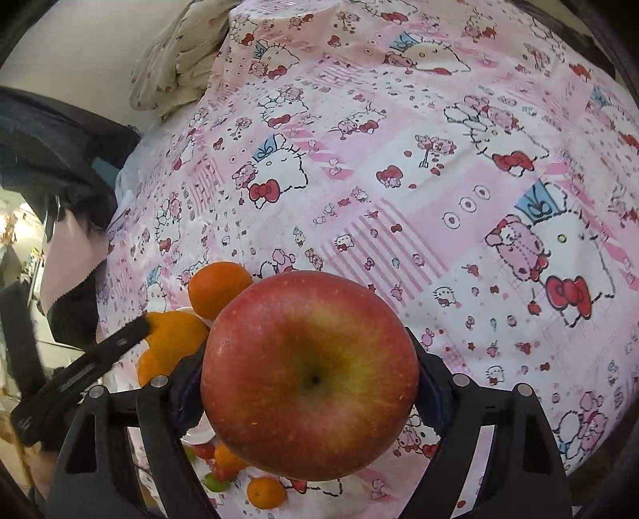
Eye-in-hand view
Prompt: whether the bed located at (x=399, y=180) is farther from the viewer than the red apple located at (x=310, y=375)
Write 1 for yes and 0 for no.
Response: 1

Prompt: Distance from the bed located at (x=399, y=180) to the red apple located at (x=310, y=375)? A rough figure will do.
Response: 22cm.

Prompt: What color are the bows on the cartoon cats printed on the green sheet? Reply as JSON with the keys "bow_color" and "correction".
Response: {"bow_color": "red", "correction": "The sheet is pink and white, not green."}

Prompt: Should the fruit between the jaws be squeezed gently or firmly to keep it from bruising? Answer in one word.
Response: Gently

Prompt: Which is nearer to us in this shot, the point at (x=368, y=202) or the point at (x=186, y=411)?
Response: The point at (x=186, y=411).

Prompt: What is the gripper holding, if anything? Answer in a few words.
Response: An apple

